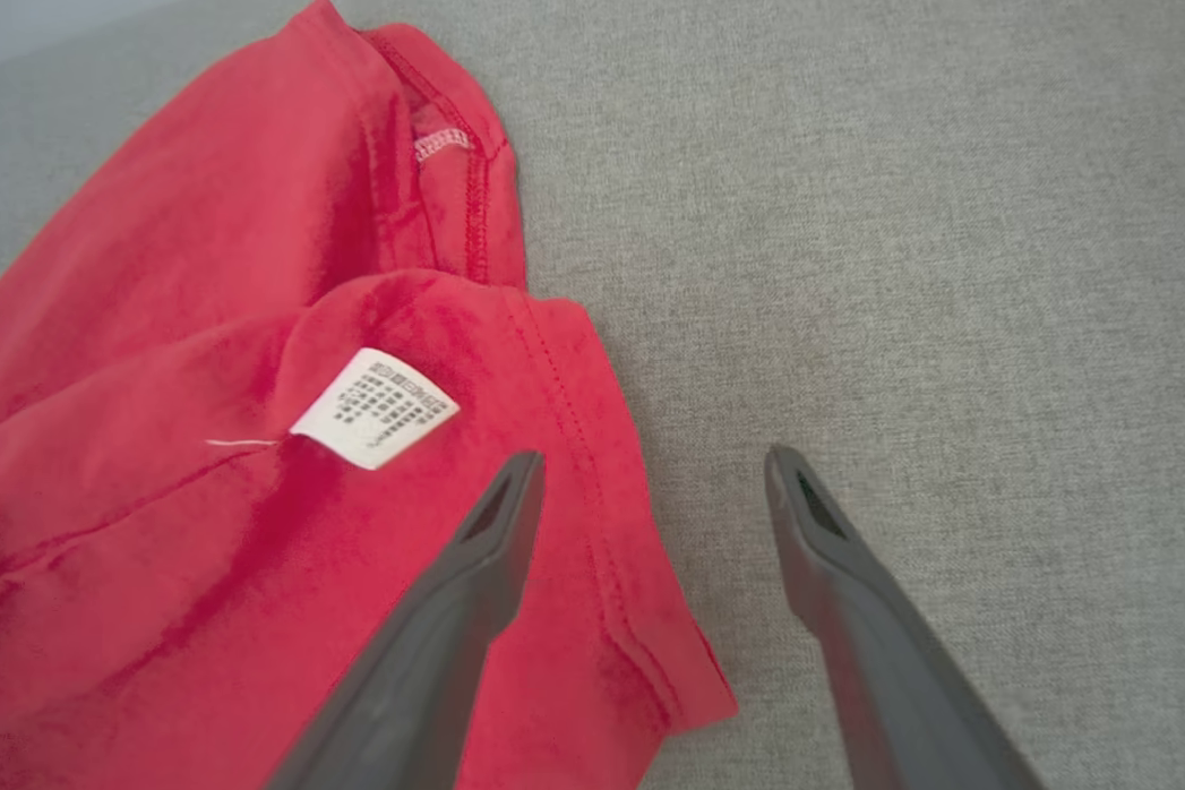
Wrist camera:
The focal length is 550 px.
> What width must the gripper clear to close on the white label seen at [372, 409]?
about 2.2 centimeters
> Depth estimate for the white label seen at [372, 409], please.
about 12.3 centimeters
